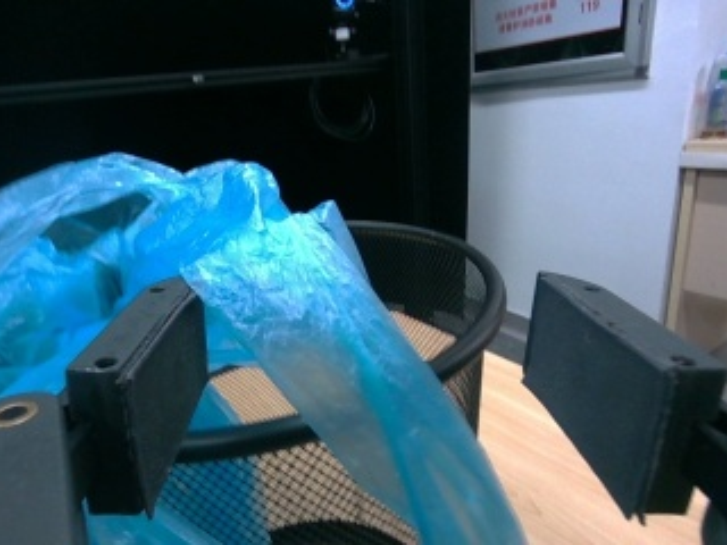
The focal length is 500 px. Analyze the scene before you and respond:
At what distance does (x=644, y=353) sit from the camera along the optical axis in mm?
71

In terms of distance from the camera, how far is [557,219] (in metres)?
1.681

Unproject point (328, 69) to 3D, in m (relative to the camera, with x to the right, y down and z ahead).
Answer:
(-0.111, -0.630, 1.523)

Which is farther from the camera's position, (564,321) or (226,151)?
(226,151)

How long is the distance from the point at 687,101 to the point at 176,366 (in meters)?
1.552

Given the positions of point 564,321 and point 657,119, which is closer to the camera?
point 564,321

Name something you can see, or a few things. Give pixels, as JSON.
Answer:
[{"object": "bag", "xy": [335, 341]}]

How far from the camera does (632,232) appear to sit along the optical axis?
1.507 m

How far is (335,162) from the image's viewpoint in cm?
171.2

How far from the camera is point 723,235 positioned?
4.411 feet

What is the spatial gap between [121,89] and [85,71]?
0.099 meters

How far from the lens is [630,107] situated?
4.617 feet

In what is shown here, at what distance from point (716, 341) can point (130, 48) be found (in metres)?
1.995

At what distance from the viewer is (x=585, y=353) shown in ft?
0.276

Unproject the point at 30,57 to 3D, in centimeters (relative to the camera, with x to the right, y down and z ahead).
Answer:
(-79.3, -51.3, 111.1)

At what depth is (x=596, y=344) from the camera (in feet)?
0.266

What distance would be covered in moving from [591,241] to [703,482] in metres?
1.690

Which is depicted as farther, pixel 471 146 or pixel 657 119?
pixel 471 146
